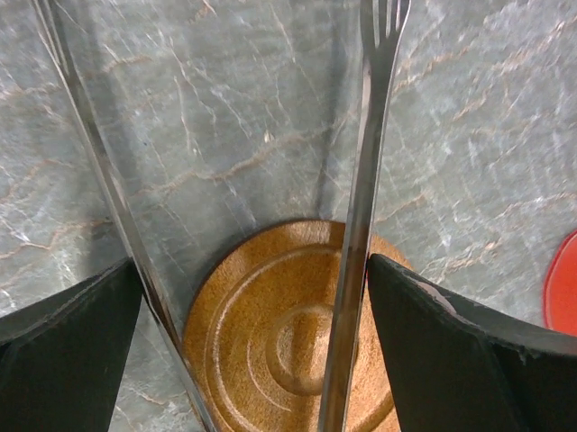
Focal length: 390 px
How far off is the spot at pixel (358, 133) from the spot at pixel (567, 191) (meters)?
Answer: 0.115 m
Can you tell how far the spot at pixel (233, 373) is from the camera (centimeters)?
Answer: 15.5 cm
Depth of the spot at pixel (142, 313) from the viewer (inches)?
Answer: 6.1 in
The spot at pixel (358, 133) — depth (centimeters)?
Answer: 17.4 cm
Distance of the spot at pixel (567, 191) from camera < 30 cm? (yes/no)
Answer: yes
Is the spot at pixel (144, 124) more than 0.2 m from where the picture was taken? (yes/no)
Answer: no
